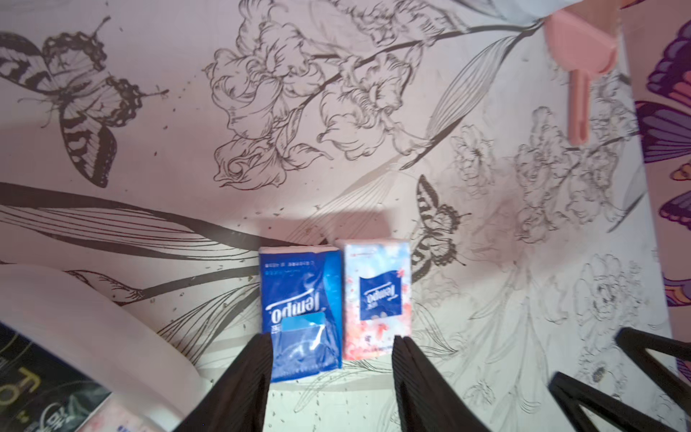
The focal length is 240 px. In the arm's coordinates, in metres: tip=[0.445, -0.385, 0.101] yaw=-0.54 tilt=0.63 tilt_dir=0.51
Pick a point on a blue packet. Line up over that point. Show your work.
Blue packet: at (301, 270)
Going straight down, the gripper lands at: (305, 310)
Gap right in the picture ≈ -0.003 m
Gap up in the picture ≈ 0.022 m
Picture right, in the arm's axes = (cos(yaw), sin(yaw)) = (cos(-0.54), sin(-0.54)) = (0.858, -0.514)
Picture up, in the arm's axes = (-sin(yaw), cos(yaw)) = (0.514, 0.858)
Move = gap right × picture right + gap up × picture up = -0.003 × (0.858, -0.514) + 0.022 × (0.514, 0.858) = (0.009, 0.020) m
Target = tip + move = (0.445, -0.385) + (0.009, 0.020) = (0.454, -0.365) m
Length of the move = √(0.009² + 0.020²) = 0.022 m
Lined up before the move (within 0.02 m)? 0.022 ≥ 0.02, so no
